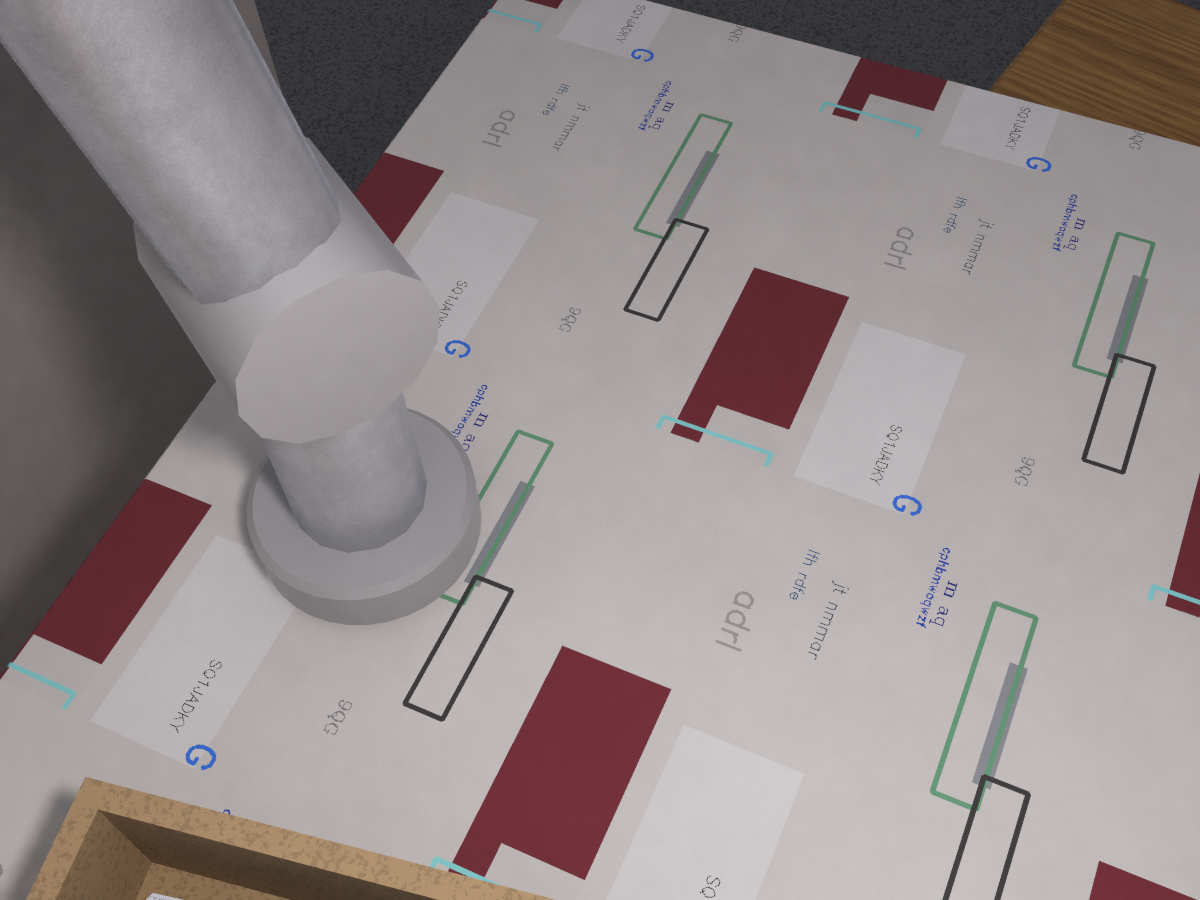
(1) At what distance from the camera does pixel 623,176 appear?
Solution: I'd say 853 millimetres.
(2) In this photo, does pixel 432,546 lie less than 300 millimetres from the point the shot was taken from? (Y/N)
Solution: N
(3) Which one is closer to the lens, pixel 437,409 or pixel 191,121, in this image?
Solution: Pixel 191,121 is closest.
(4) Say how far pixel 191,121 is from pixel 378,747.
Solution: About 330 millimetres apart.
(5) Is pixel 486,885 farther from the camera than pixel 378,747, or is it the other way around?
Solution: It's pixel 378,747.
